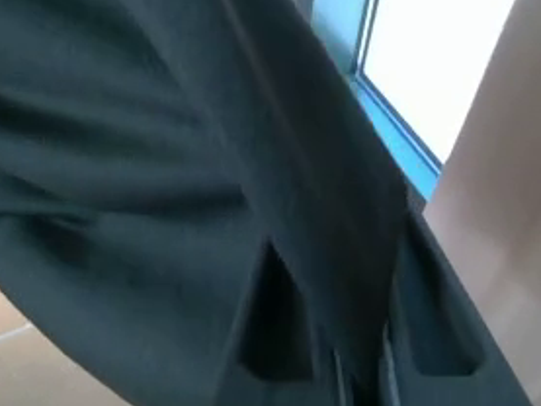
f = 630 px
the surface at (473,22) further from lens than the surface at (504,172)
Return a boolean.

True

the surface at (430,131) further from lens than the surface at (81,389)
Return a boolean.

True

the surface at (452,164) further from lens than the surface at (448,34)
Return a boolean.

False

